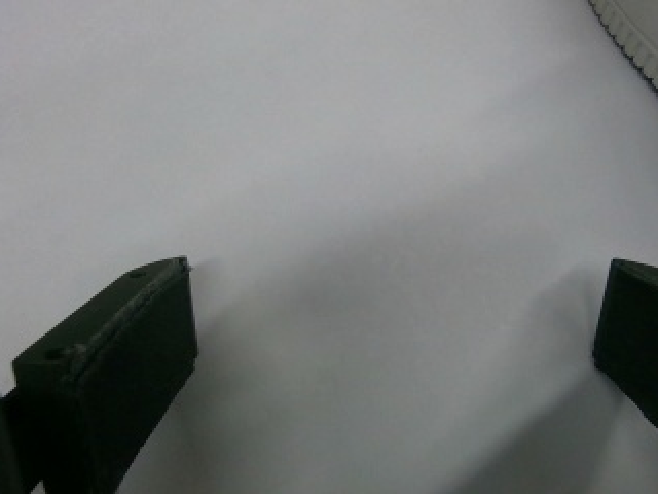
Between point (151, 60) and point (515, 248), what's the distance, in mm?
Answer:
123
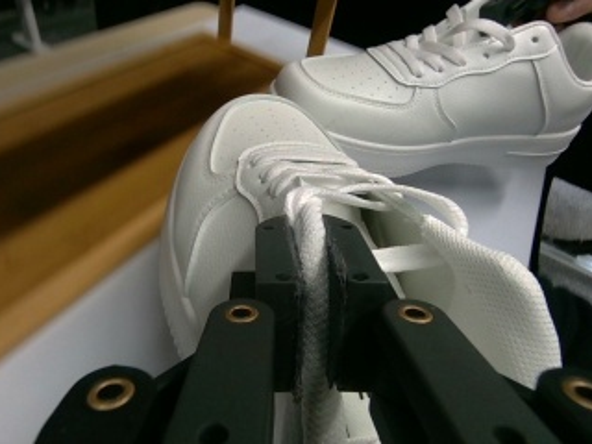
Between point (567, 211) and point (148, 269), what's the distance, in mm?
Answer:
1762
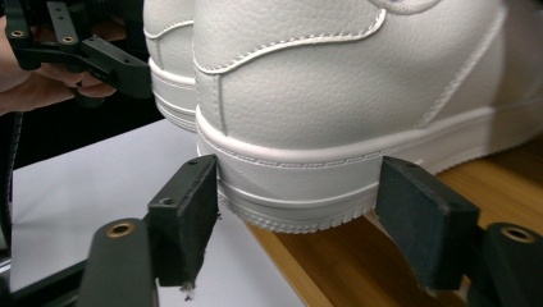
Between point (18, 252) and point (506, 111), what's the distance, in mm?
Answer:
500
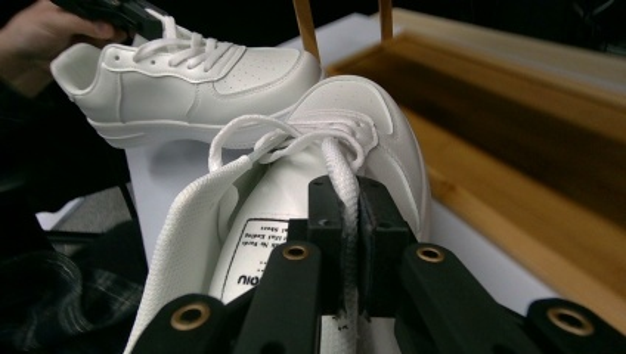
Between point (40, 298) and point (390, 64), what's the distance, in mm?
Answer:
517
